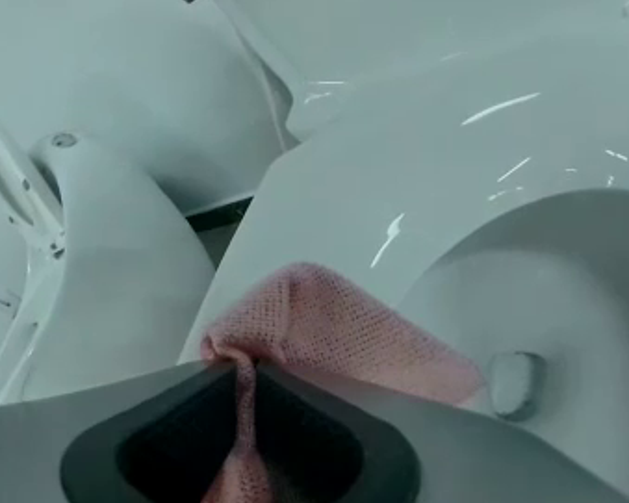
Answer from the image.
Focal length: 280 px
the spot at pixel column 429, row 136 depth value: 15.5 cm
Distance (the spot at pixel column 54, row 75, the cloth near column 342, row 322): 99.0 cm
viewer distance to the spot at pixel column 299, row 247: 14.0 cm
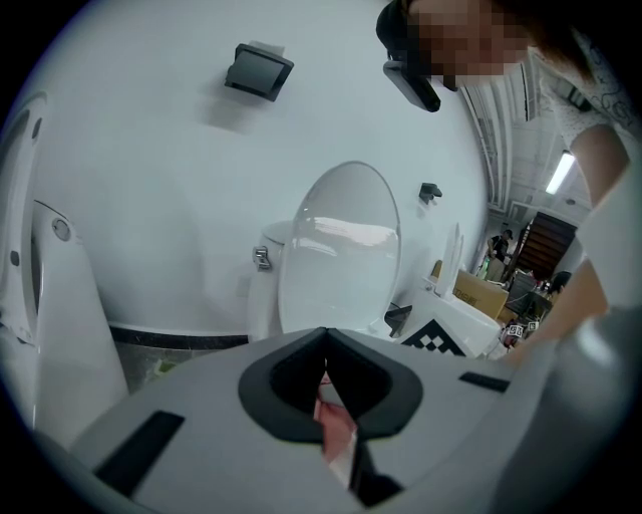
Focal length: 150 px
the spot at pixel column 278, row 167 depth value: 45.5 cm
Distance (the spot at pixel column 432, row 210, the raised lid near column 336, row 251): 120.5 cm
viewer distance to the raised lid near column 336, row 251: 31.6 cm
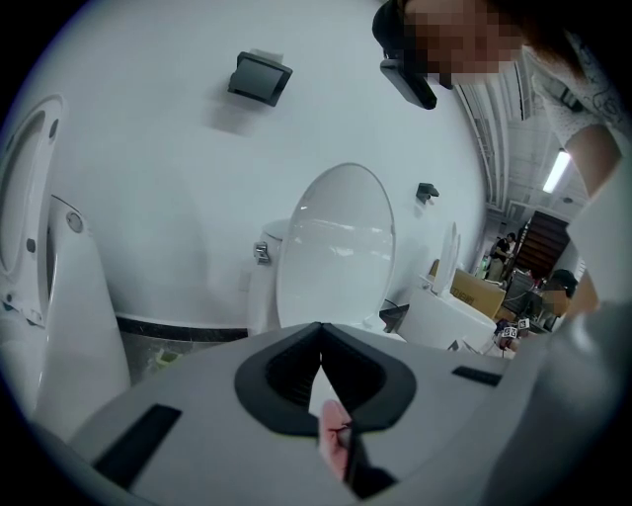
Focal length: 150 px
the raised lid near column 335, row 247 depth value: 33.6 cm
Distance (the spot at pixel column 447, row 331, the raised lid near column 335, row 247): 112.2 cm
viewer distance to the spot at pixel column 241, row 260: 53.2 cm
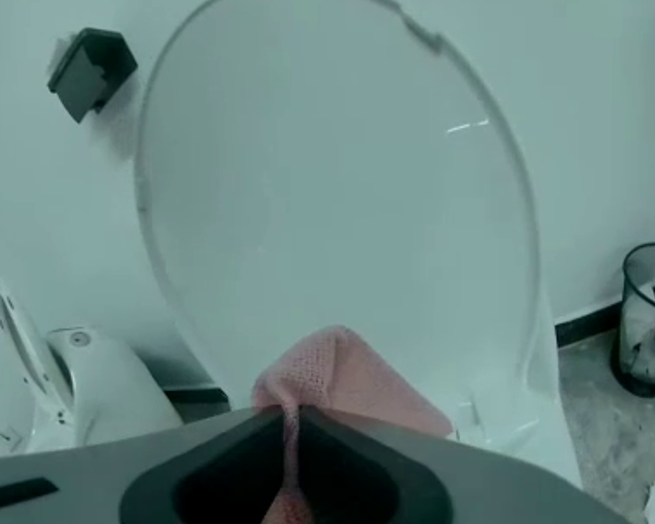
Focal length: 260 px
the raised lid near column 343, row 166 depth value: 20.0 cm
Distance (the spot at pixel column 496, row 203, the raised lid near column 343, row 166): 11.8 cm
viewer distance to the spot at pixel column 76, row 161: 51.0 cm
